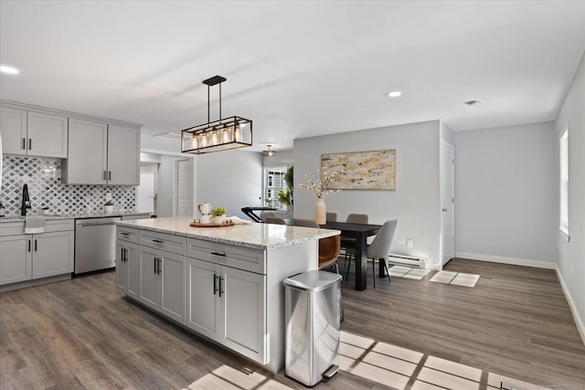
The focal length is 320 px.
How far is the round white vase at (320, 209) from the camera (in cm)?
461.7
